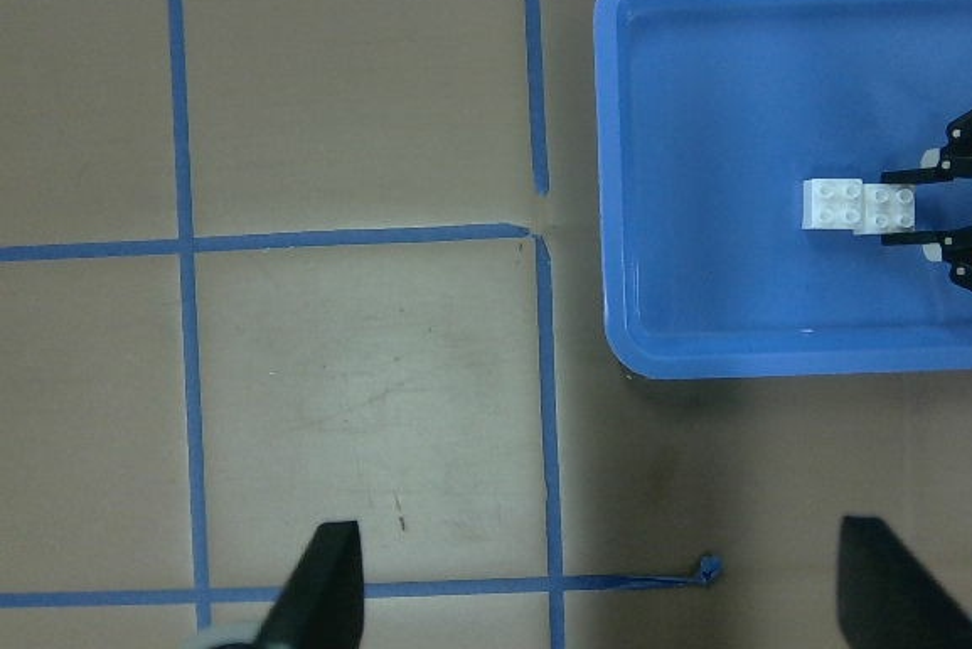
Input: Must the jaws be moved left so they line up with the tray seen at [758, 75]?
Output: no
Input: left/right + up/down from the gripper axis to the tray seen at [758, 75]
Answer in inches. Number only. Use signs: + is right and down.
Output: (5.1, -5.3)
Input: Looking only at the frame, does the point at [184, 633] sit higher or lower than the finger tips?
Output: lower
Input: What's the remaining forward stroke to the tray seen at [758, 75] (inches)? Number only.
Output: 14.7
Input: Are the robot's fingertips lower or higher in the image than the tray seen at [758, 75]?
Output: lower
